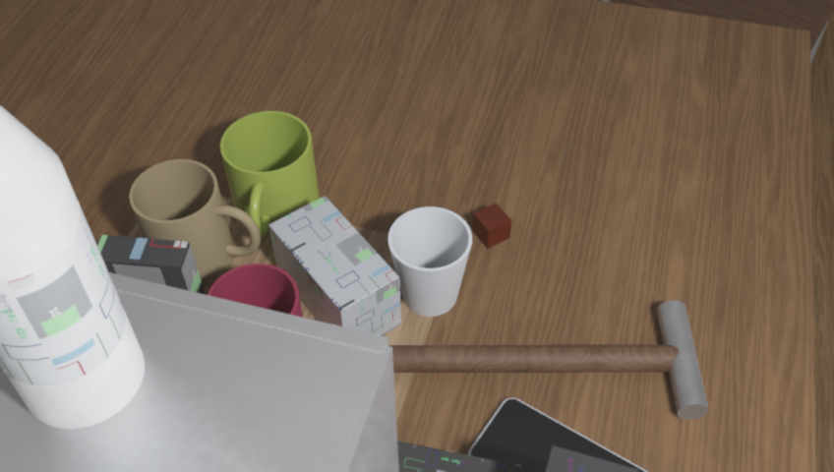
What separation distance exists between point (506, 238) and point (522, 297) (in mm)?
74

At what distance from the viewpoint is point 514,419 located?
0.810 metres

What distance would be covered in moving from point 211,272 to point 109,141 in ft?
0.828

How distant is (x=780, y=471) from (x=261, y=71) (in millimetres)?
723

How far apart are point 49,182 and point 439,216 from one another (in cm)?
53.7

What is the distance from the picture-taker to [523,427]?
0.805 meters

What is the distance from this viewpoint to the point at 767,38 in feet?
3.806

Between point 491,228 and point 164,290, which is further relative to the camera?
point 491,228

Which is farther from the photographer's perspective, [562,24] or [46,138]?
[562,24]

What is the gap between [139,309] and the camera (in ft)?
1.630

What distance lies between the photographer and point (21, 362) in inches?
15.99

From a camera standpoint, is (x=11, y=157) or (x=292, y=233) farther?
(x=292, y=233)

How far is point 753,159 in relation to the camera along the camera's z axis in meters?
1.023

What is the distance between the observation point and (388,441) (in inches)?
20.79

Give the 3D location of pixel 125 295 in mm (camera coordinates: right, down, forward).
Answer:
(-158, 32, 503)

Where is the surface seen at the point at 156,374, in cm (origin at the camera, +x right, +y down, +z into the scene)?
(-13.2, 7.0, 47.1)

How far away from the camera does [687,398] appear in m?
0.802

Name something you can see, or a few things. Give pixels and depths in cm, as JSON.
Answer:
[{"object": "mug", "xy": [201, 229], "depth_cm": 85.9}]
